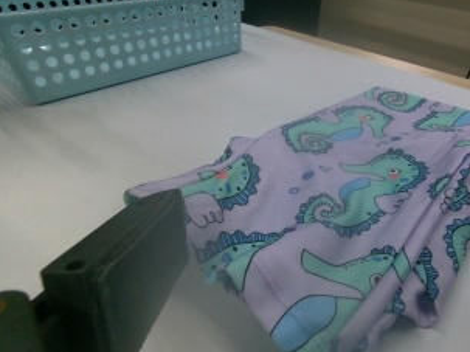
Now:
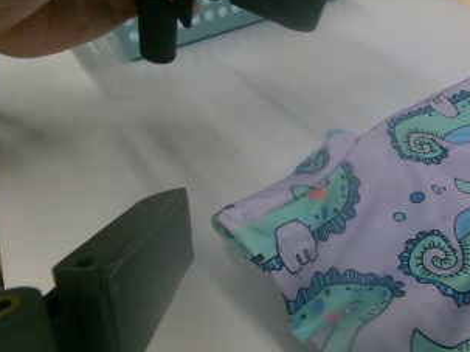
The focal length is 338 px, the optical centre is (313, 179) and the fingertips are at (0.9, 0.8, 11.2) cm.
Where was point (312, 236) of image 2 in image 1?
[217, 203]
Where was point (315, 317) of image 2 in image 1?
[223, 265]
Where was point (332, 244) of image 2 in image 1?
[237, 212]
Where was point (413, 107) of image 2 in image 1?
[303, 118]
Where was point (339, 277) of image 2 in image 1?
[244, 238]
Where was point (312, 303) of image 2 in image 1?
[221, 255]
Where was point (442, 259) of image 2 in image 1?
[329, 211]
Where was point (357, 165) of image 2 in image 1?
[256, 156]
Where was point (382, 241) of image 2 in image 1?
[281, 209]
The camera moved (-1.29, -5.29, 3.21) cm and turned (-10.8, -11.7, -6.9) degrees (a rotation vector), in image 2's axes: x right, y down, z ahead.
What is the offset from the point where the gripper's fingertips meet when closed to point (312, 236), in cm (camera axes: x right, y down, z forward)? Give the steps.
Same point in image 1: (217, 203)
Lens distortion: small
Without the rotation = (217, 203) rotated by (10.8, 11.7, 6.9) degrees = (290, 132)
Shift in y = 132 - 236 = -104 px
Pixels from centre = 132 - 179 = -47 px
Depth = (focal length · move down - pixels from centre · move ahead) / shift = (338 · (-5.29) - (-47) · 3.21) / (-104) = (-1788.02 - (-150.87)) / (-104) = -1637.15 / (-104) = 15.7 cm
Right of the camera = (x - centre x) · depth / focal length = (312 - 313) · 15.7 / 338 = 0.0 cm
Down from the camera = (y - centre y) · depth / focal length = (236 - 179) · 15.7 / 338 = 2.6 cm
From the fingertips = (right, down, depth) - fingertips = (0.0, 2.6, 15.7) - (0.9, 0.8, 11.2) = (-0.9, 1.8, 4.5) cm
Would the fingertips close on that exact spot? no
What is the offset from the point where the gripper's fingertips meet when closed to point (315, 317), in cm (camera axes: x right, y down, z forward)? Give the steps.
Same point in image 1: (223, 265)
Lens distortion: small
Without the rotation = (223, 265) rotated by (10.8, 11.7, 6.9) degrees = (290, 191)
Shift in y = 191 - 317 = -126 px
Pixels from centre = 191 - 179 = 12 px
Depth = (focal length · move down - pixels from centre · move ahead) / shift = (338 · (-5.29) - 12 · 3.21) / (-126) = (-1788.02 - 38.52) / (-126) = -1826.54 / (-126) = 14.5 cm
Right of the camera = (x - centre x) · depth / focal length = (315 - 313) · 14.5 / 338 = 0.1 cm
Down from the camera = (y - centre y) · depth / focal length = (317 - 179) · 14.5 / 338 = 5.9 cm
From the fingertips = (right, down, depth) - fingertips = (0.1, 5.9, 14.5) - (0.9, 0.8, 11.2) = (-0.8, 5.1, 3.3) cm
Would the fingertips close on that exact spot? no
